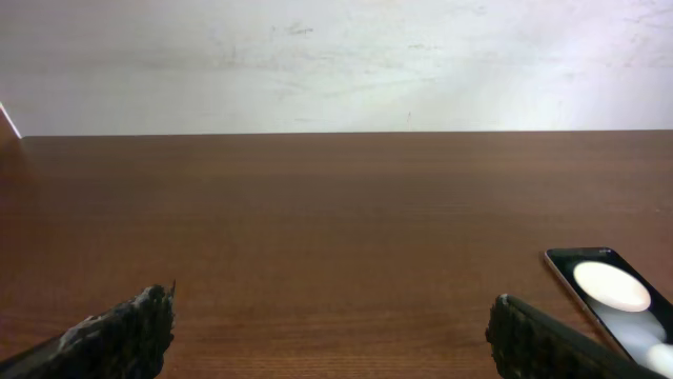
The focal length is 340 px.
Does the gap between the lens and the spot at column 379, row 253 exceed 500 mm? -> No
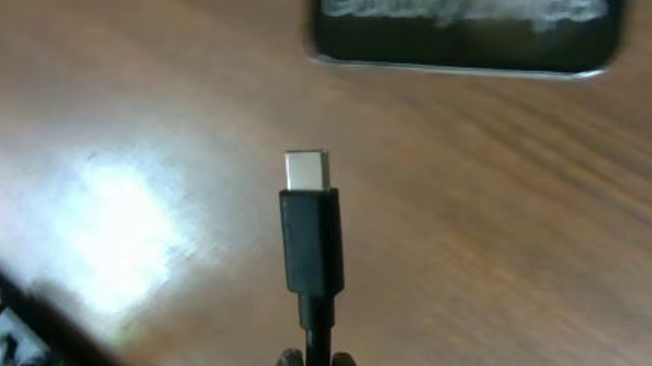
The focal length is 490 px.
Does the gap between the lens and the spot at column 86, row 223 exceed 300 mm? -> Yes
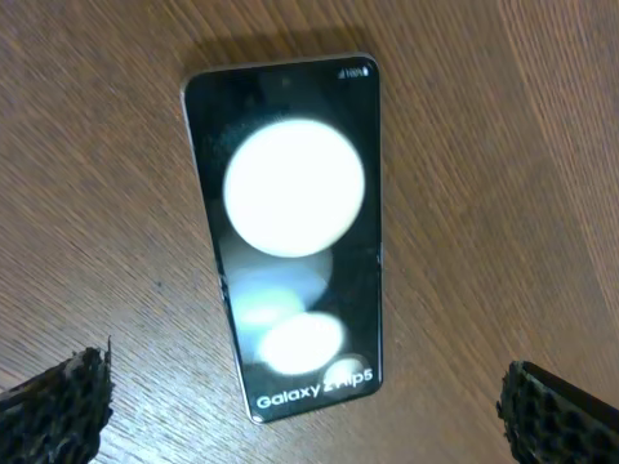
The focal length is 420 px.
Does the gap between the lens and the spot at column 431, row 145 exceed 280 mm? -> No
